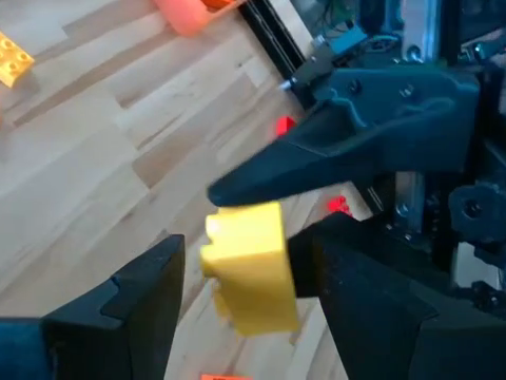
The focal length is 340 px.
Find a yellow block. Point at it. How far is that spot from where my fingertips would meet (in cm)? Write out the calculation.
Where the fingertips would meet: pixel (255, 253), depth ≈ 11.0 cm
Yellow block: pixel (248, 269), depth ≈ 9.2 cm
Forward = object depth - fingertip depth = 9.2 - 11.0 = -1.8 cm
Right of the fingertips ≈ -0.4 cm
Down from the fingertips ≈ 0.1 cm
Distance = √(forward² + right² + down²) = √((-1.8)² + (-0.4)² + 0.1²) = 1.8 cm
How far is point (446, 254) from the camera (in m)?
0.131
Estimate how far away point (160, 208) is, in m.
0.414
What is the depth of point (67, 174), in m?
0.355
